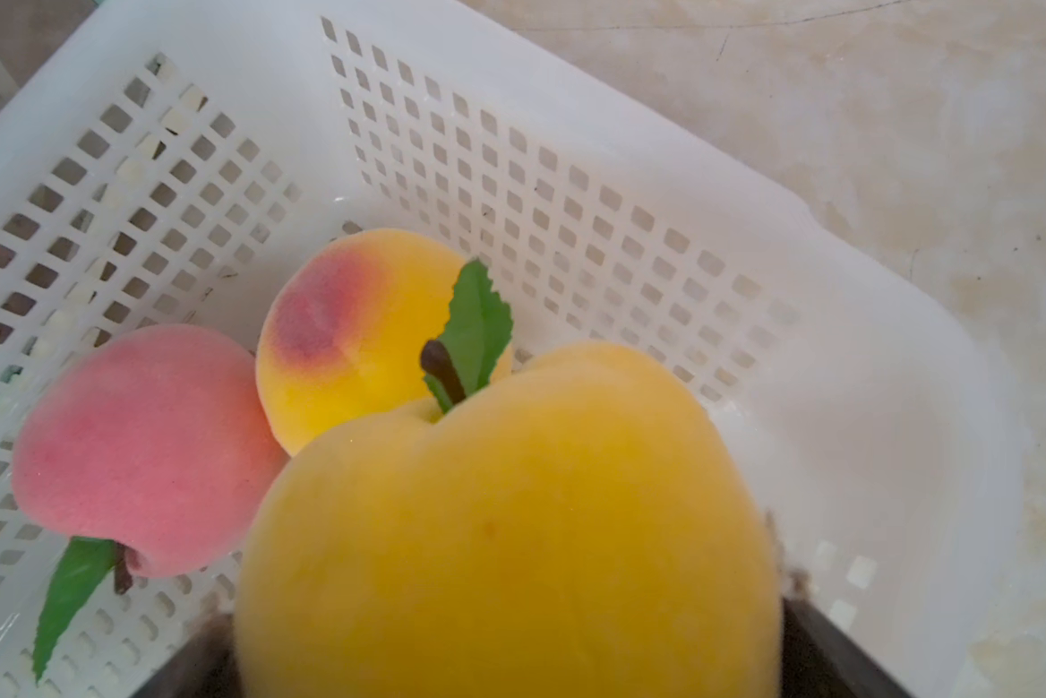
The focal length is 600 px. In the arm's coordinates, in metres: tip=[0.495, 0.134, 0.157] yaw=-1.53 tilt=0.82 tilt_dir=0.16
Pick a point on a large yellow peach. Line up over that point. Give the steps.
Large yellow peach: pixel (507, 525)
Spot straight below the gripper: (513, 644)
Gap right in the image: about 0.002 m
Gap up in the image: about 0.016 m
Image right, in the arm's axes = (cos(yaw), sin(yaw)) = (cos(-1.53), sin(-1.53)) = (0.041, -0.999)
Image up, in the arm's axes = (-sin(yaw), cos(yaw)) = (0.999, 0.041)
Move = gap right * image right + gap up * image up = 0.002 * (0.041, -0.999) + 0.016 * (0.999, 0.041) = (0.016, -0.001) m
New position = tip + move = (0.495, 0.134) + (0.016, -0.001) = (0.511, 0.133) m
Length of the move = sqrt(0.016^2 + (-0.001)^2) = 0.016 m
Already lined up (within 0.02 m)? 0.016 < 0.02, so yes
